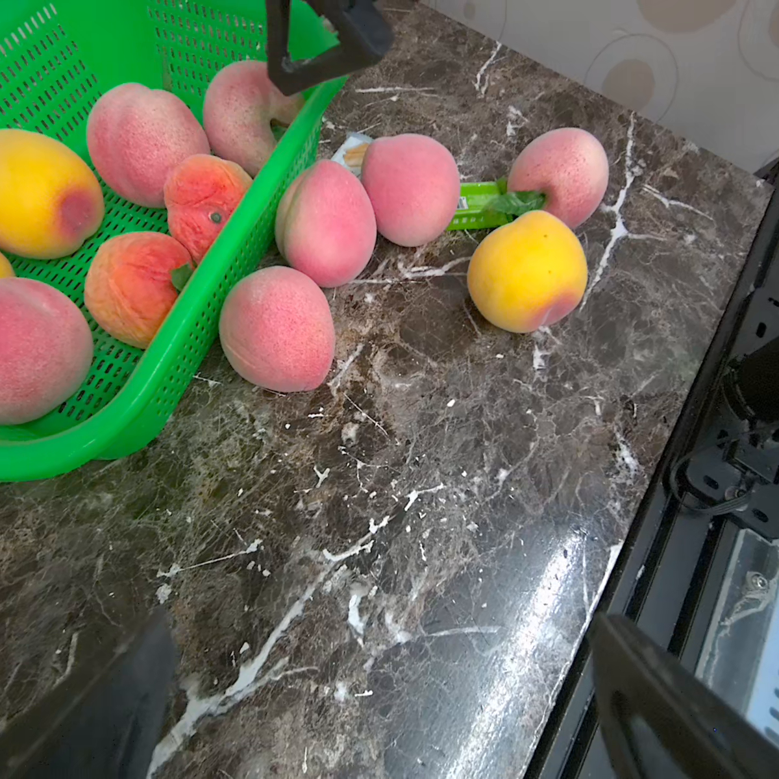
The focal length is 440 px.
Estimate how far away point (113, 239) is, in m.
0.272
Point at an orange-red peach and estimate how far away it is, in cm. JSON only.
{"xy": [129, 290], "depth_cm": 26.7}
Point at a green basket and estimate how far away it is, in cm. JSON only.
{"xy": [21, 66], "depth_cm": 33.7}
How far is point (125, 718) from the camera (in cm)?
7.9
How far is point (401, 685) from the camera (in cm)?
25.2
